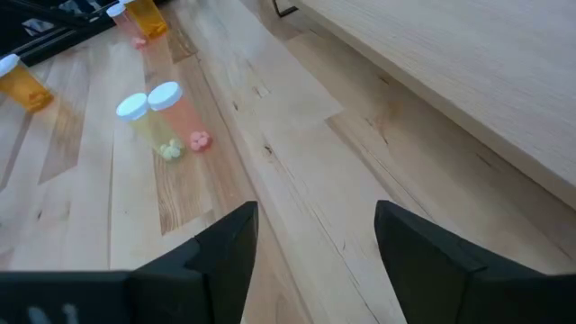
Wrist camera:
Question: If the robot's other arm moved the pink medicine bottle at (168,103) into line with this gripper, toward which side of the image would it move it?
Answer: right

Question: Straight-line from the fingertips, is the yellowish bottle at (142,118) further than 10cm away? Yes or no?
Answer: Yes.

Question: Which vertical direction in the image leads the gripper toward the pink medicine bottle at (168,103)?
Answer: up

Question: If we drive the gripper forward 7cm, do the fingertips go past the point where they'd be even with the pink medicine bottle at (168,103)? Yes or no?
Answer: No.

